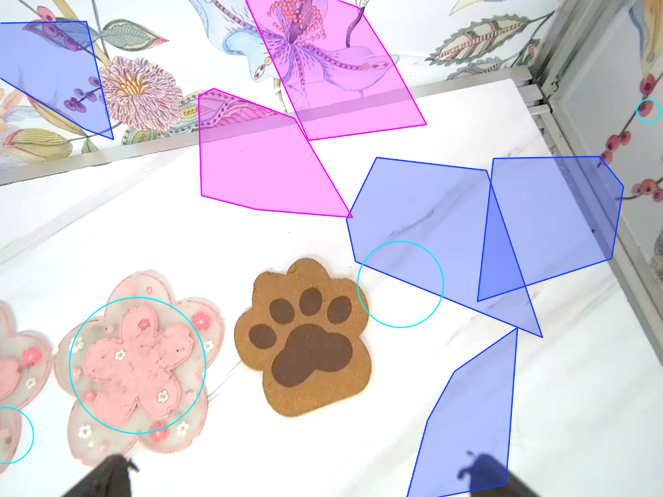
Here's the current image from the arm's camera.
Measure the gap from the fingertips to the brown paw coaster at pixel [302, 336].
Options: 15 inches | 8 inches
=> 8 inches
